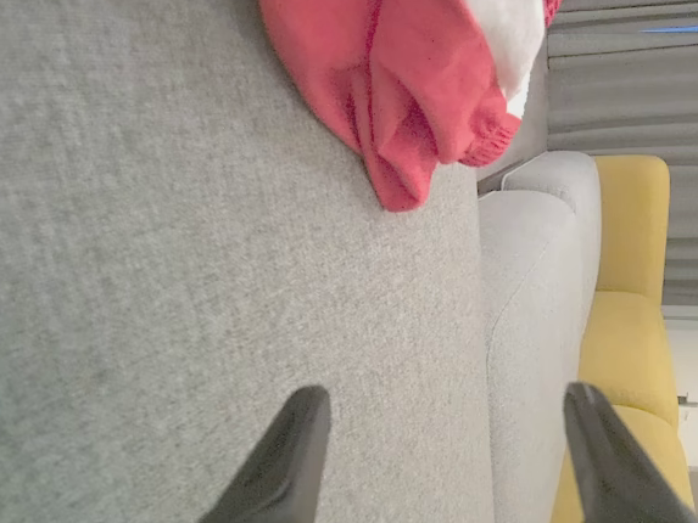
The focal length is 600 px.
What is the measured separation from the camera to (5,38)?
10.3 cm

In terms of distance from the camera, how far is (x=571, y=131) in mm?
3503

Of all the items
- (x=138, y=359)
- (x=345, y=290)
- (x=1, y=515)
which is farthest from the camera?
(x=345, y=290)

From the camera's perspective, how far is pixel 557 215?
1349 mm

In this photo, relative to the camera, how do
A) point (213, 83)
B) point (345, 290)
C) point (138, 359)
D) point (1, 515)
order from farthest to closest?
point (345, 290)
point (213, 83)
point (138, 359)
point (1, 515)

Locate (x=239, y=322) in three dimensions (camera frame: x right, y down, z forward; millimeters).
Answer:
(-25, 15, 145)

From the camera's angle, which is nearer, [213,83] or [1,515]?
[1,515]

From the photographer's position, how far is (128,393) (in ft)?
0.389

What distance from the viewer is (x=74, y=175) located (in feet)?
0.368

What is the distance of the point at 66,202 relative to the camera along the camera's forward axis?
0.363ft

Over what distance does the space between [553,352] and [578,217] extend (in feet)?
2.803

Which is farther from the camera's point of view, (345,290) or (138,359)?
(345,290)

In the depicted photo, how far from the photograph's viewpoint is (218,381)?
0.455 feet

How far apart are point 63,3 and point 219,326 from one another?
0.217ft

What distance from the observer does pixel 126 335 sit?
0.119m

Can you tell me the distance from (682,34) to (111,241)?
3.769 m

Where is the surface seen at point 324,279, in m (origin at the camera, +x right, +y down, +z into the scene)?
(-0.007, 0.006, 0.179)

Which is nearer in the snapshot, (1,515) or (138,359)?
(1,515)

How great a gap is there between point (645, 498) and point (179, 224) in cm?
10.2

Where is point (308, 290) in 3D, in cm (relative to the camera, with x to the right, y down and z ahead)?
(-1.1, 0.8, 17.2)

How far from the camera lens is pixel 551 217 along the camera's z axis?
4.290 feet

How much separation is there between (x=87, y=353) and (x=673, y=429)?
71.24 inches

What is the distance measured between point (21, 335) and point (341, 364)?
10.0 cm
